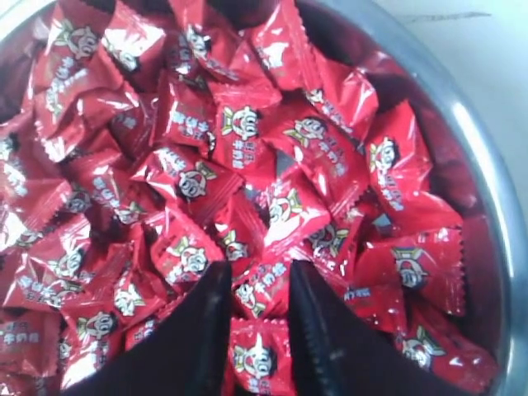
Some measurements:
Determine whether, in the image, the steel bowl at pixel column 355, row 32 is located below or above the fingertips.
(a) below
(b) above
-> b
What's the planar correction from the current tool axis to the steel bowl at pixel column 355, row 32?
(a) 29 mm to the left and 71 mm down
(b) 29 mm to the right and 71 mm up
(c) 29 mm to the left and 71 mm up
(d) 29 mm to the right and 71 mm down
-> b
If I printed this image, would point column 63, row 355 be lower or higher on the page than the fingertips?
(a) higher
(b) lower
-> b
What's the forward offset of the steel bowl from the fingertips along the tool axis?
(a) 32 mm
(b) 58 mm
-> a
